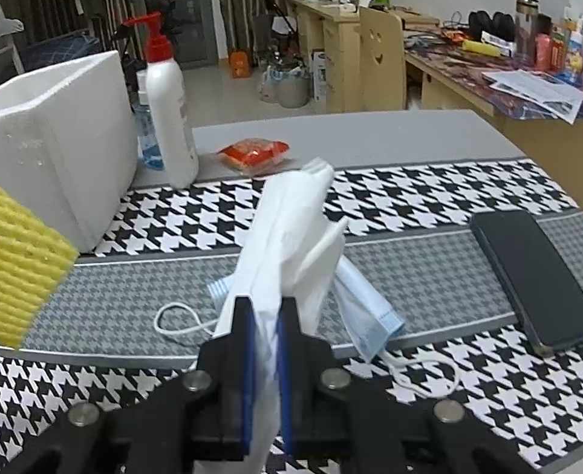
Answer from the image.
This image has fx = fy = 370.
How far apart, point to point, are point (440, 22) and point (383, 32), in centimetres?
92.5 cm
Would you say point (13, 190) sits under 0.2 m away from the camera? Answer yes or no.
No
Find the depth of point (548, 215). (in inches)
13.7 in
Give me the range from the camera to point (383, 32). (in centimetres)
98.2 cm
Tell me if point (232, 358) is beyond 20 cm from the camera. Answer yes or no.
No
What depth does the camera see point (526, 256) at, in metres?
0.284 m
